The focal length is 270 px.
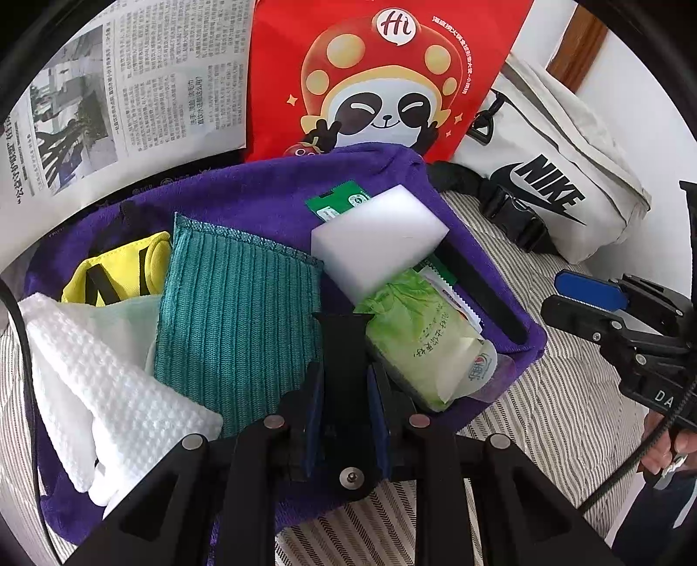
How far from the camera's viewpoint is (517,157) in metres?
0.216

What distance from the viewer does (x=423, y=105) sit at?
0.593ft

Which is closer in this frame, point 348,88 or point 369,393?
point 369,393

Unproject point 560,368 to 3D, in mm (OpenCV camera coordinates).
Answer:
(215, 66, 196)

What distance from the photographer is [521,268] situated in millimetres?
244

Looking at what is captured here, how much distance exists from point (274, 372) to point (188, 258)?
6.4cm

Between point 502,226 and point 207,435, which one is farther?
point 502,226

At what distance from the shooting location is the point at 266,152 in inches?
7.00

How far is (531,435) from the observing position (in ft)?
0.516

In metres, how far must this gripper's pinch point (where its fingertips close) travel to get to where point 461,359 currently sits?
0.064

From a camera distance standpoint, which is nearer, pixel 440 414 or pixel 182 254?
pixel 182 254

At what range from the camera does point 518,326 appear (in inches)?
6.22

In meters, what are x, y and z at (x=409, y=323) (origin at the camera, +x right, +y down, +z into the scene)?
(0.034, 0.011, 0.138)

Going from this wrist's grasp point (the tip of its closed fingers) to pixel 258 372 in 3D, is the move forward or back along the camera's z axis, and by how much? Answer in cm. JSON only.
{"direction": "back", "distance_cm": 2.1}

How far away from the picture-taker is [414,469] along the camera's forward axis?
65 millimetres

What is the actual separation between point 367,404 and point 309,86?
0.203 m

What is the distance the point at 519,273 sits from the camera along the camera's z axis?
239mm

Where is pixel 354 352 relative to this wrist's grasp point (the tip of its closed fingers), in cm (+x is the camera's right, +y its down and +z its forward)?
(0.5, -1.0, 0.0)

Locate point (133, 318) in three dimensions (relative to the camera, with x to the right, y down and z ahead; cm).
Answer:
(-9.1, 0.7, 8.9)

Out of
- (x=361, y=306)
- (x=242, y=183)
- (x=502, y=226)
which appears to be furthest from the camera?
(x=502, y=226)

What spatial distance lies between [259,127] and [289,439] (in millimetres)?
193

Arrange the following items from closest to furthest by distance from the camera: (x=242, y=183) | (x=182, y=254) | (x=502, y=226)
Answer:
(x=182, y=254) < (x=242, y=183) < (x=502, y=226)

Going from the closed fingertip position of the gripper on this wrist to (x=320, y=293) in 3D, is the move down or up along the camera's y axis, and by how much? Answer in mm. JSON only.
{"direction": "up", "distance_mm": 40}

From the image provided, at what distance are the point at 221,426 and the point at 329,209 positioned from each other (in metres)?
0.169

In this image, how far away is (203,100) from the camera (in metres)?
0.116

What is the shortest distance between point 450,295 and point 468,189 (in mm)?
172

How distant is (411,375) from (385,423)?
57 mm
